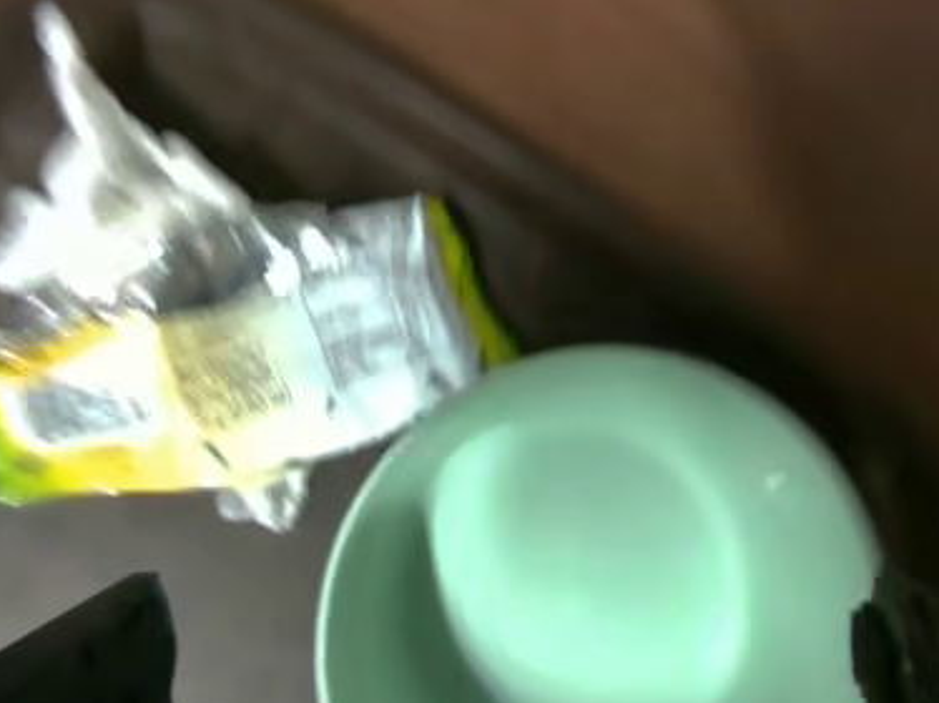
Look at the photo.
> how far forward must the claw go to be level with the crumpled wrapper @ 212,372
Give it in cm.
8.5cm
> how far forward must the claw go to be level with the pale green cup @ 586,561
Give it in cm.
10.2cm
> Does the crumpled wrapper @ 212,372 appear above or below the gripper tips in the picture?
above
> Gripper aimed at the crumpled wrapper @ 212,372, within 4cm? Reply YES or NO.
NO
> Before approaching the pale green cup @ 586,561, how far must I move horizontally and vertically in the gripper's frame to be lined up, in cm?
2.2cm right, then 7.2cm down
